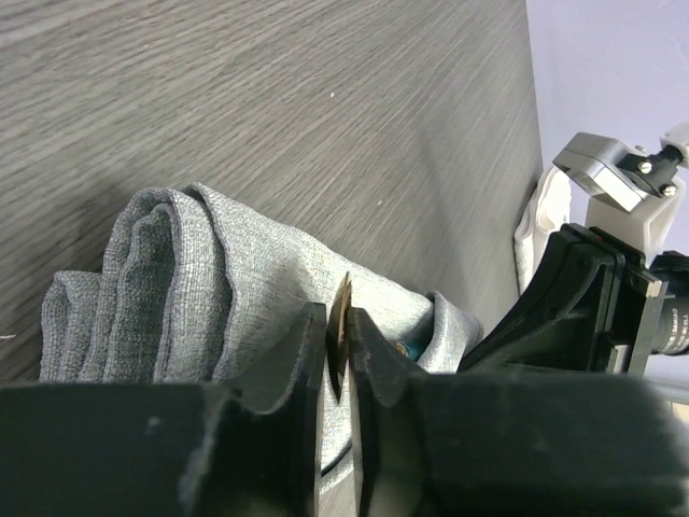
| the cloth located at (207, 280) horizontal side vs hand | Left. |
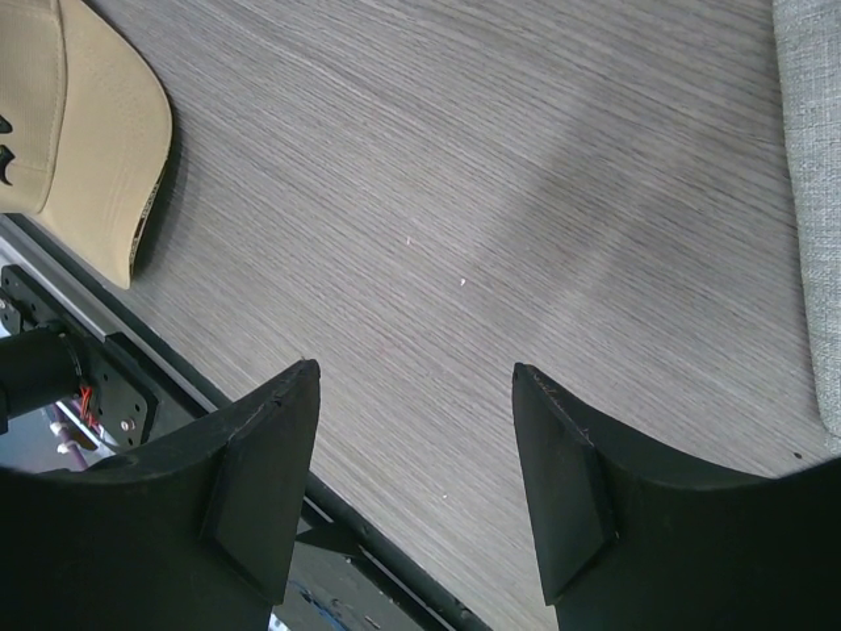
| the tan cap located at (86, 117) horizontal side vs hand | Left. |
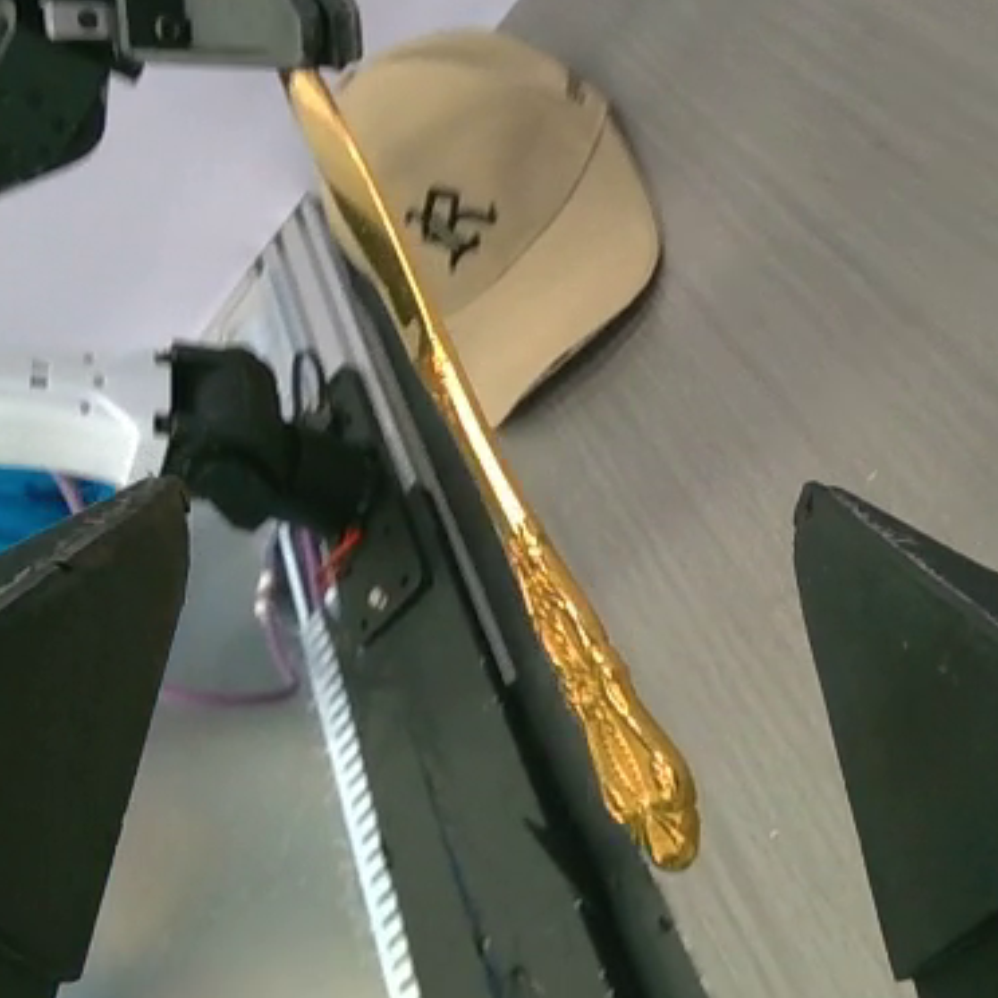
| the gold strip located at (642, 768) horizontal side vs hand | Right. |
